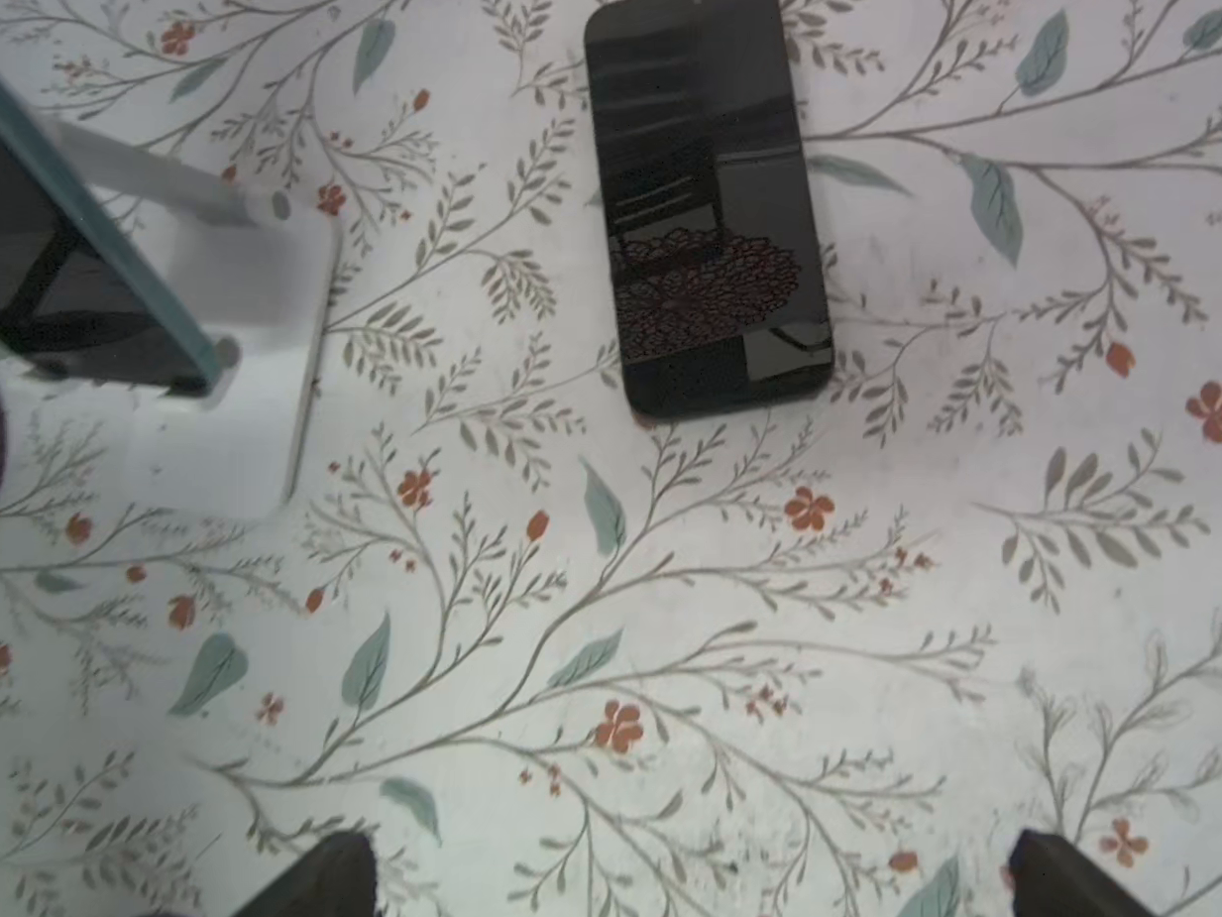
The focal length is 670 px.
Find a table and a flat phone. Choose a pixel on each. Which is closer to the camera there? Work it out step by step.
Table: at (1091, 585), depth ≈ 20.3 cm
Flat phone: at (710, 193), depth ≈ 23.0 cm
Compare the depths: 20.3 < 23.0
Closer: table
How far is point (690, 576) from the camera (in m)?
0.219
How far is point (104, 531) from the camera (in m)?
0.250
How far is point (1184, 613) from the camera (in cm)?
19.9
